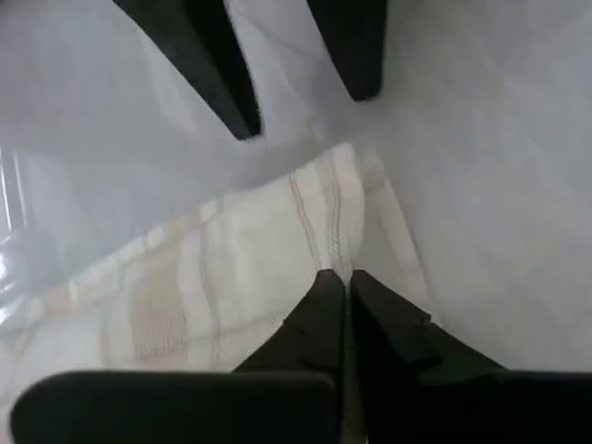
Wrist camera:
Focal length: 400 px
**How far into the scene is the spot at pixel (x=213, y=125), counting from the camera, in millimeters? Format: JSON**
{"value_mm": 170}

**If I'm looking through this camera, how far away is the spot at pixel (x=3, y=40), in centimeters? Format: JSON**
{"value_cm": 26.4}

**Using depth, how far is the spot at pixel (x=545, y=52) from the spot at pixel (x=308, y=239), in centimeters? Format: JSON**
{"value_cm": 9.7}

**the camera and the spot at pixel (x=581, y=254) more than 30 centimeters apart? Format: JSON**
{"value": false}

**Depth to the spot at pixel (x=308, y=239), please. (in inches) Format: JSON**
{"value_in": 5.3}

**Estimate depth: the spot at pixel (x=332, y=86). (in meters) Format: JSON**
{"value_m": 0.152}

